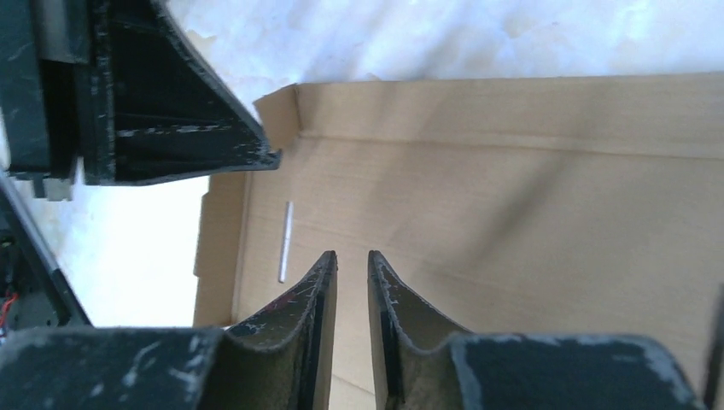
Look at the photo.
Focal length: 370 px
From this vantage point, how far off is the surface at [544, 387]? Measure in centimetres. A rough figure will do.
The surface at [544, 387] appears at a camera distance of 3 centimetres.

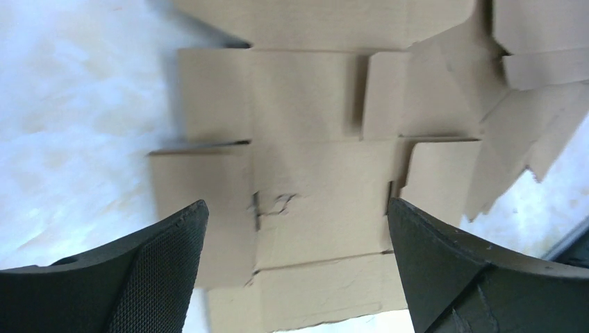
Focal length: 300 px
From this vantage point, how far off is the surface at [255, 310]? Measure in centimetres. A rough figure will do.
The surface at [255, 310] appears at a camera distance of 24 centimetres.

